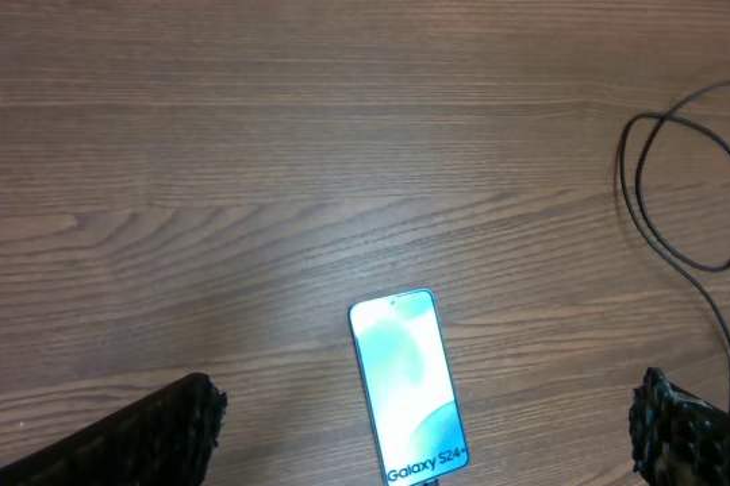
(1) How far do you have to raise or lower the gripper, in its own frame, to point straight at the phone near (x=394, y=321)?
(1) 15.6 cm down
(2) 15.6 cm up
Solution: (1)
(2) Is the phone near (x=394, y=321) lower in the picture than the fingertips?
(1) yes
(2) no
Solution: (2)
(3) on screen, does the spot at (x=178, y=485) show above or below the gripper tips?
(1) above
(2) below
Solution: (2)
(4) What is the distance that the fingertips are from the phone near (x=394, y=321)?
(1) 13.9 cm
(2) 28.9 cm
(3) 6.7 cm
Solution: (2)
